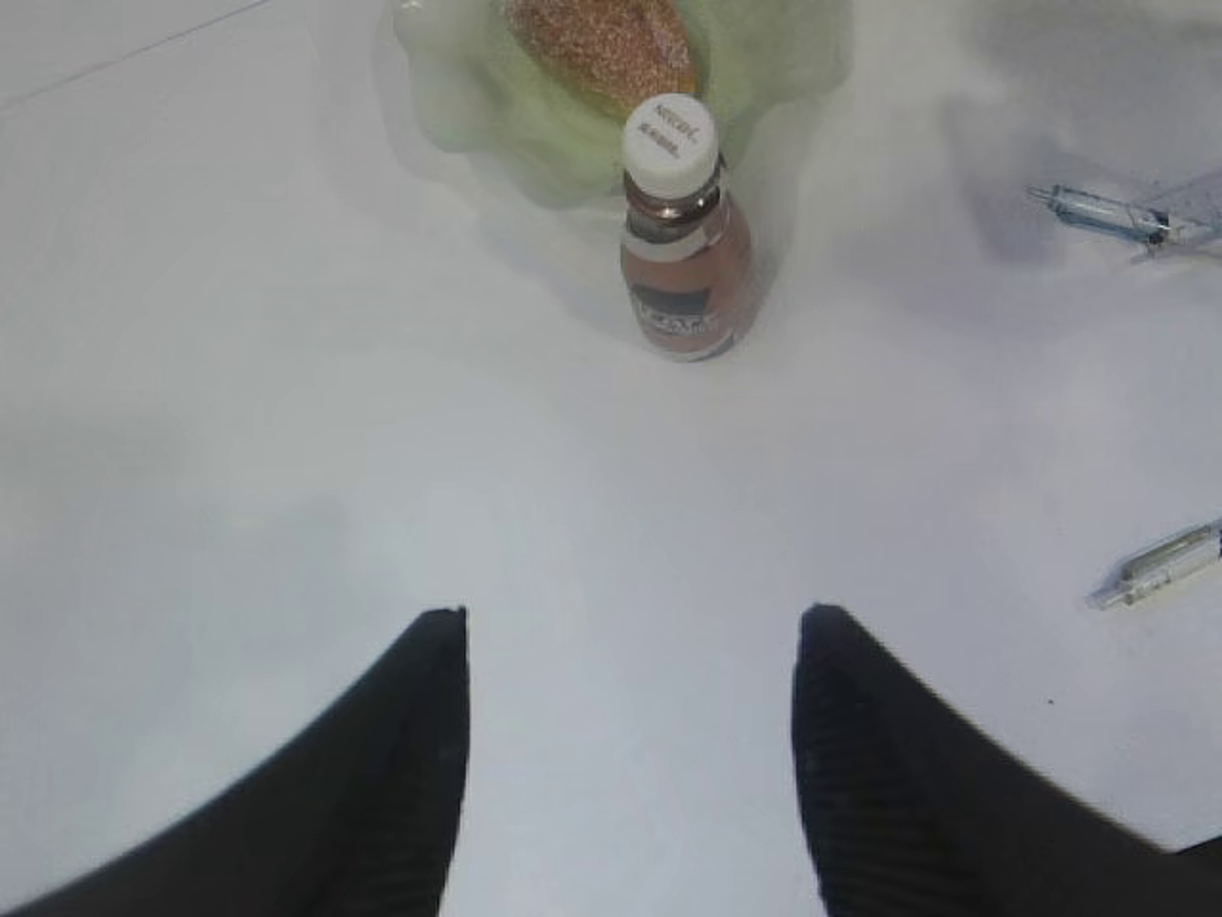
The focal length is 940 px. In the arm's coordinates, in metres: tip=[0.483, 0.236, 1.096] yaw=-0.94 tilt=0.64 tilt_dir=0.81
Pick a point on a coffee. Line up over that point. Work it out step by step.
Coffee: at (680, 239)
Going straight down, the gripper lands at: (715, 679)
Offset right in the picture ≈ -0.005 m
Offset up in the picture ≈ 0.159 m
Picture right, in the arm's axes = (cos(yaw), sin(yaw)) = (cos(-0.94), sin(-0.94)) = (0.590, -0.808)
Picture up, in the arm's axes = (-sin(yaw), cos(yaw)) = (0.808, 0.590)
Move = offset right × picture right + offset up × picture up = -0.005 × (0.590, -0.808) + 0.159 × (0.808, 0.590) = (0.126, 0.098) m
Goal = tip + move = (0.483, 0.236) + (0.126, 0.098) = (0.609, 0.334) m
Length of the move = √(0.126² + 0.098²) = 0.160 m
Lined up before moving (within 0.02 m)? 0.160 ≥ 0.02, so no
